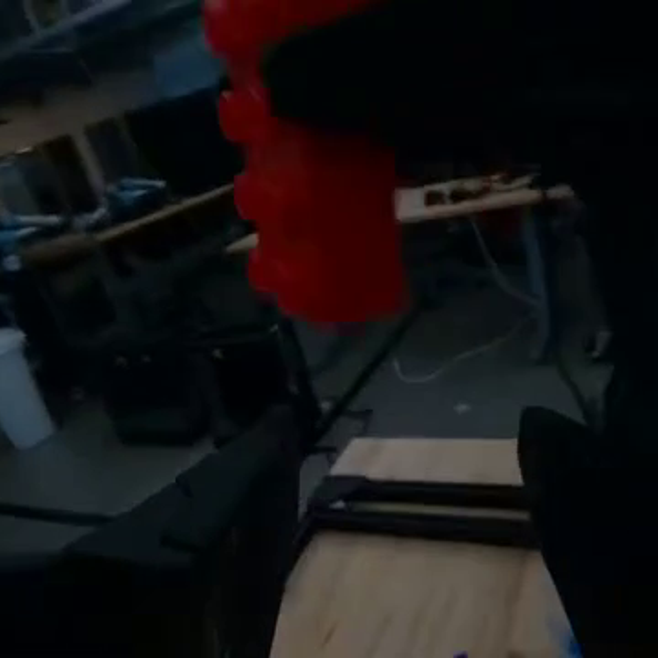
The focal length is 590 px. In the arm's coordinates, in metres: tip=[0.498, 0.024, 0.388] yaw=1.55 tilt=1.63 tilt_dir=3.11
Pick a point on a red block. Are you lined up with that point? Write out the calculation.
Red block: at (311, 183)
Where the gripper would land if it went straight down: below the picture
Gap right in the picture ~ -0.011 m
Gap up in the picture ~ 0.017 m
Picture right, in the arm's axes = (cos(yaw), sin(yaw)) = (cos(1.55), sin(1.55)) = (0.021, 1.000)
Picture up, in the arm's axes = (-sin(yaw), cos(yaw)) = (-1.000, 0.021)
Move = gap right * picture right + gap up * picture up = -0.011 * (0.021, 1.000) + 0.017 * (-1.000, 0.021) = (-0.017, -0.011) m
Target = tip + move = (0.498, 0.024) + (-0.017, -0.011) = (0.481, 0.013) m
Distance to move = sqrt((-0.017)**2 + (-0.011)**2) = 0.02025 m
Lined up (within 0.02 m)? 0.02025 >= 0.02, so no
